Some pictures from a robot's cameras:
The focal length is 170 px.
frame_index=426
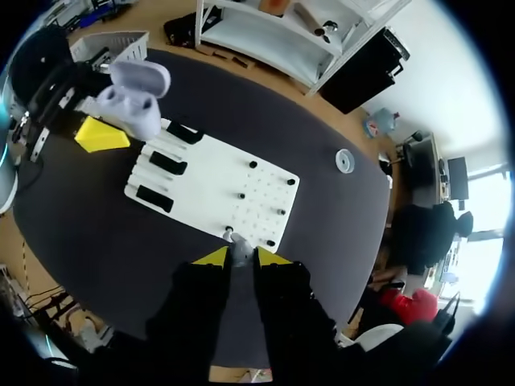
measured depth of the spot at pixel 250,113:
0.326 meters
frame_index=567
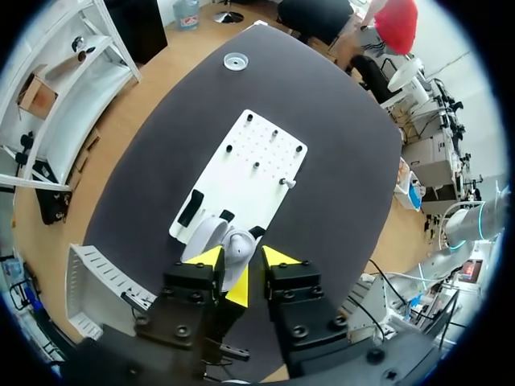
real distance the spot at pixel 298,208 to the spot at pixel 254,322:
0.283 meters
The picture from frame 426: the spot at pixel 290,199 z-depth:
0.320 meters
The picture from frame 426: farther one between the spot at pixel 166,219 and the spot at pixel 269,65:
the spot at pixel 269,65
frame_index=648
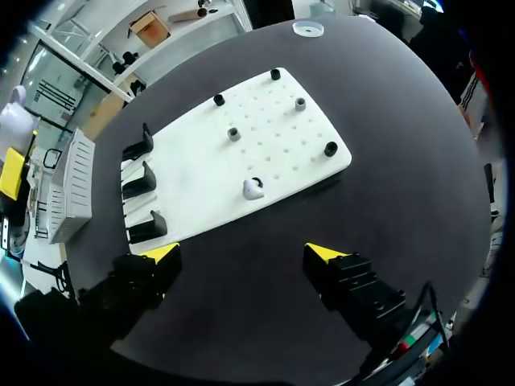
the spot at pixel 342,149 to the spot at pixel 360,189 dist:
0.044 meters
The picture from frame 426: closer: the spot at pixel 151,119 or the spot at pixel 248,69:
the spot at pixel 151,119
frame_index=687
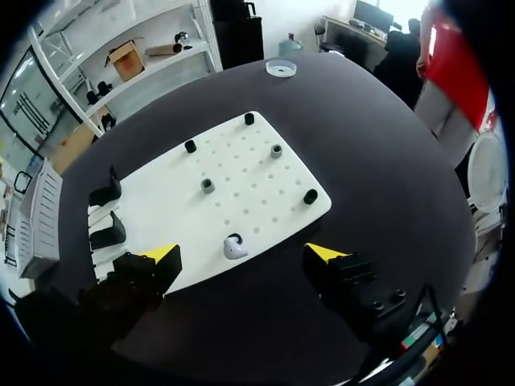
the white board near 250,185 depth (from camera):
0.171 meters
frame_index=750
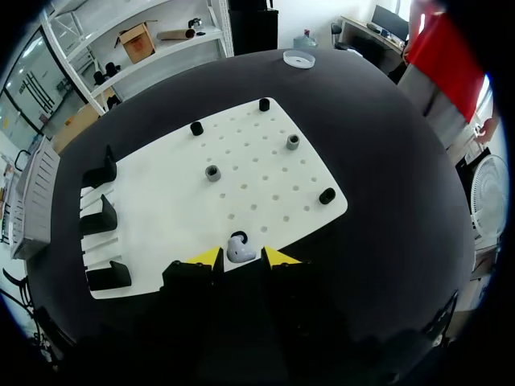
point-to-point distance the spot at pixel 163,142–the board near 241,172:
0.101 meters
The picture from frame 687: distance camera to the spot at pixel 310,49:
1.548 meters
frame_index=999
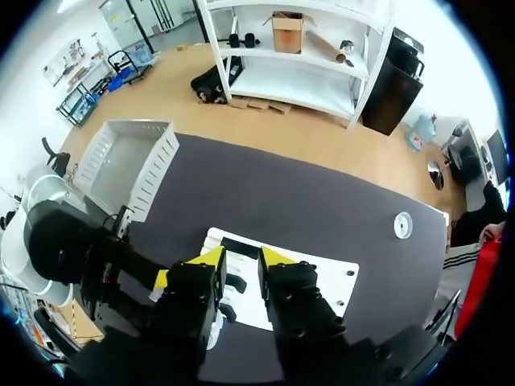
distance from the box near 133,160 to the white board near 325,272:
0.536 meters
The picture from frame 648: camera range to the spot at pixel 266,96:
0.186 meters
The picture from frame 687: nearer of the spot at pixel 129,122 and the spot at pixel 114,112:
the spot at pixel 129,122
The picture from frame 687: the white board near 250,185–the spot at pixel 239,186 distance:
0.011 meters
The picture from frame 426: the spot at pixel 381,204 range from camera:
0.414 meters
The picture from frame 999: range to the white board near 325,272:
0.252 meters
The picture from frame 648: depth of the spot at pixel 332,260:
0.074 meters
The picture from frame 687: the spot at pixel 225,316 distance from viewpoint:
0.122 meters
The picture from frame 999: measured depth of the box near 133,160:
0.402 meters
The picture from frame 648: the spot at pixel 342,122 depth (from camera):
0.160 meters
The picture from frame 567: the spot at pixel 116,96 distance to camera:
0.970 meters
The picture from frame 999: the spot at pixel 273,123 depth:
1.325 meters
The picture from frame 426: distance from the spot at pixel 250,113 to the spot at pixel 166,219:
0.257 meters
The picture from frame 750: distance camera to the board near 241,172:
0.153 meters
